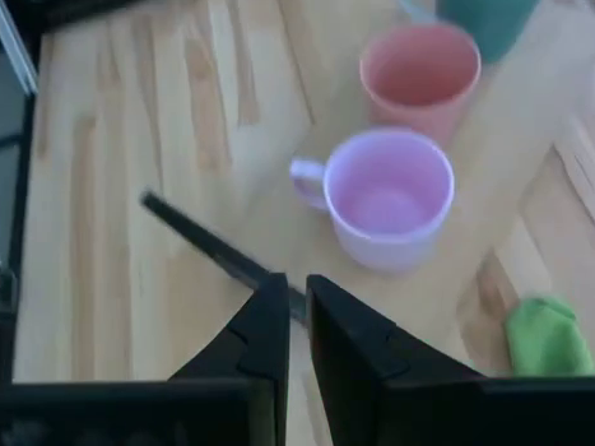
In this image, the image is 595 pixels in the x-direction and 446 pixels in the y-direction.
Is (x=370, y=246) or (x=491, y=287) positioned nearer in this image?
(x=370, y=246)

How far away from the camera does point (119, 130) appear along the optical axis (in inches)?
20.76

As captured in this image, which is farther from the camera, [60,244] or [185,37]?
[185,37]

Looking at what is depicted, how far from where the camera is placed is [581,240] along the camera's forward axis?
0.386 metres

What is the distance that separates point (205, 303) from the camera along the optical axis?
0.421 m

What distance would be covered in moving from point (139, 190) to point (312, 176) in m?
0.266

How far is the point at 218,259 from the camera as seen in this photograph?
244 mm

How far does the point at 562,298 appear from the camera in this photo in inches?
14.56

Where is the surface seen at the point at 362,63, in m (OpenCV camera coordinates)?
(0.048, -0.119, 0.310)

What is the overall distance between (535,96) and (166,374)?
1.452ft

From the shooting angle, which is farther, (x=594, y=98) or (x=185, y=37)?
(x=185, y=37)

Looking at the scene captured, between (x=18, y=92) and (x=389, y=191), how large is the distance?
0.571 metres

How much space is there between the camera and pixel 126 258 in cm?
45.5

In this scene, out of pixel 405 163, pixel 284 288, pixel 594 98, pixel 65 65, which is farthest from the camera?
pixel 65 65

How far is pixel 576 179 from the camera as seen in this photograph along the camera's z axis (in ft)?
1.338

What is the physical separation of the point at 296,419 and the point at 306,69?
391 mm

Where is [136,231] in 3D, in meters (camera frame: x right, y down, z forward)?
(-0.186, 0.010, 0.467)

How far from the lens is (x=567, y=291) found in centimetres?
37.2

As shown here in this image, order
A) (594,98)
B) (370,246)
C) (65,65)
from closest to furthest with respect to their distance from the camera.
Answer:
(370,246) → (594,98) → (65,65)

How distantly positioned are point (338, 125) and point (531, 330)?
250 mm

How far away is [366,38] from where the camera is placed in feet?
1.679

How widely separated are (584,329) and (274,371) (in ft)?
1.273

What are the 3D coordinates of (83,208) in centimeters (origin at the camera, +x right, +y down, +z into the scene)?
(-26.4, -1.8, 49.1)
